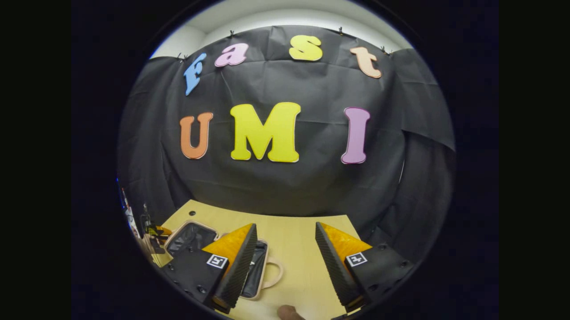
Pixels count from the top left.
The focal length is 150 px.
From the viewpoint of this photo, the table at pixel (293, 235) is 66.5 centimetres away.
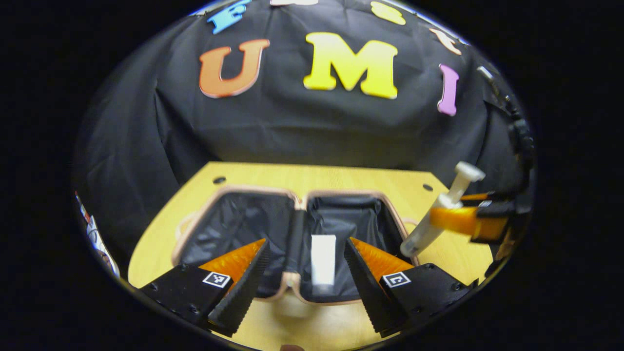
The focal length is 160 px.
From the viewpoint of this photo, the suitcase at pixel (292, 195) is 34.9 centimetres away.
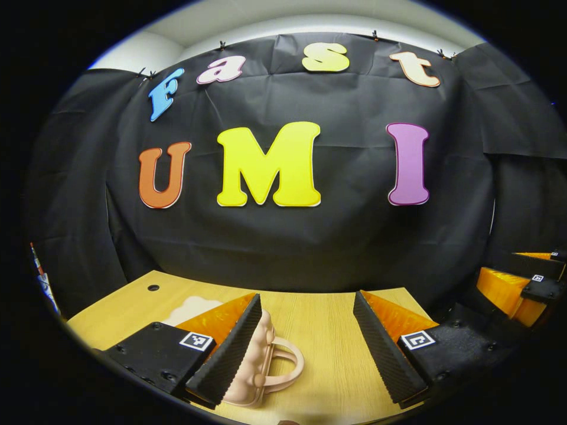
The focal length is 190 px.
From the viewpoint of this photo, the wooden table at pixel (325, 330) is 37.8 centimetres away.
